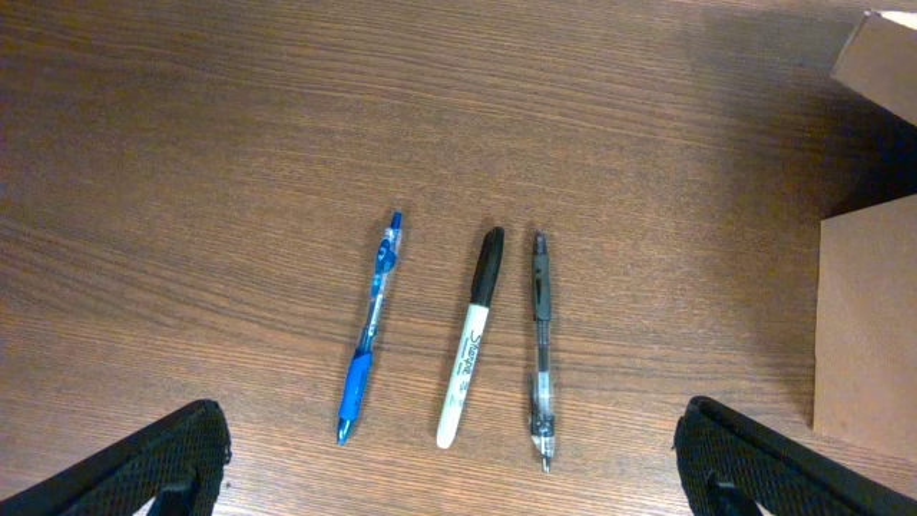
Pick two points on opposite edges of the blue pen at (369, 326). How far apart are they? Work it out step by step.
Actual size ≈ 14.4 cm
Edge pixels: (340, 445), (398, 213)
Apparent size = √((398 − 340)² + (445 − 213)²) = 239 px
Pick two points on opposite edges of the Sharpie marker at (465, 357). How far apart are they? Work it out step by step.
Actual size ≈ 13.6 cm
Edge pixels: (444, 447), (497, 227)
Apparent size = √((497 − 444)² + (447 − 227)²) = 226 px
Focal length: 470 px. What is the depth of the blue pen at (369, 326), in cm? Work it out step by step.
Depth = focal length × actual size ÷ apparent size = 470 × 14.4 ÷ 239 = 28.3 cm
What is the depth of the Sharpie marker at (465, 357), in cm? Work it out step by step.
Depth = focal length × actual size ÷ apparent size = 470 × 13.6 ÷ 226 = 28.3 cm
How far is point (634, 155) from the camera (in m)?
0.308
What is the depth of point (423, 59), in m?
0.318
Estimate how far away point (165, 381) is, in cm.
28.5
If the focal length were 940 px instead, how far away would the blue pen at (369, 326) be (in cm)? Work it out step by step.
Depth = focal length × actual size ÷ apparent size = 940 × 14.4 ÷ 239 = 56.6 cm
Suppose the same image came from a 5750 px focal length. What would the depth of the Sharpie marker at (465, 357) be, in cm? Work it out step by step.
Depth = focal length × actual size ÷ apparent size = 5750 × 13.6 ÷ 226 = 346.0 cm
